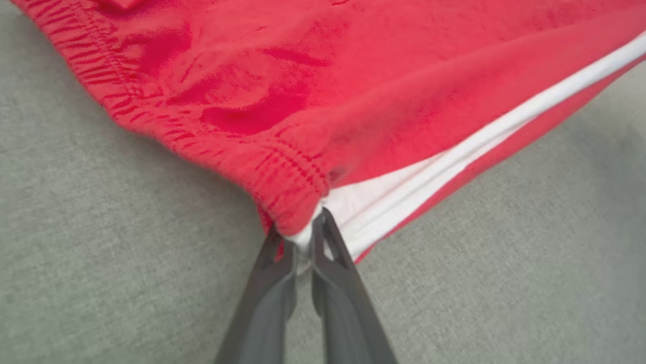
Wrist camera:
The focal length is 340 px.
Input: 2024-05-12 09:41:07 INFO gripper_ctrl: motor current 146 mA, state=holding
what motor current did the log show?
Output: 146 mA
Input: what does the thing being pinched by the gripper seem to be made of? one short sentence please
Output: it looks like soft woven fabric.
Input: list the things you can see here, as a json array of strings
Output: ["red garment with white stripe", "gripper jaws", "grey surface"]
Input: Does the spot at [490, 269] appear closer to the camera than the spot at [612, 184] in this picture?
Output: yes
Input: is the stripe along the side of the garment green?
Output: no, it's white.
Input: How far off is the garment located at [300, 81] from whoever took this picture?
Output: around 16.7 cm
